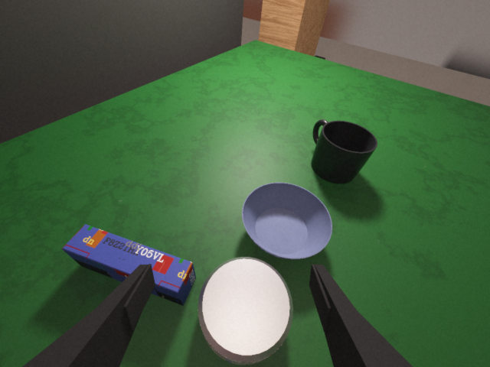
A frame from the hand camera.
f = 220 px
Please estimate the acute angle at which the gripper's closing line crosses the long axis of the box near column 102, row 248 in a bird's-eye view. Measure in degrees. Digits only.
17

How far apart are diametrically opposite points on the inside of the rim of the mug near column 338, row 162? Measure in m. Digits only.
0.076

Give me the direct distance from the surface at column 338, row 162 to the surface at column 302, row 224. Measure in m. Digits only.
0.108

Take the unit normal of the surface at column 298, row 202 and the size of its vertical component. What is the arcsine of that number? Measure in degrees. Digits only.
34

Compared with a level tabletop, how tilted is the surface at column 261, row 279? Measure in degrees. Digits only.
0

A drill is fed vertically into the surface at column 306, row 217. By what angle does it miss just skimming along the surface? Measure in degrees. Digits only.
38

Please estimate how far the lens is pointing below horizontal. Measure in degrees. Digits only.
47

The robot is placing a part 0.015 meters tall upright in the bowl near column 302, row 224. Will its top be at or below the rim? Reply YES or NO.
YES

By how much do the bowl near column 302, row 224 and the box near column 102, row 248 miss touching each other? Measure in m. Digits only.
0.064

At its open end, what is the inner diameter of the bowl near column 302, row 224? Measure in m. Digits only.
0.104

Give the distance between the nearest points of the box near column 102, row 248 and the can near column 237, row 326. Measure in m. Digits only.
0.015

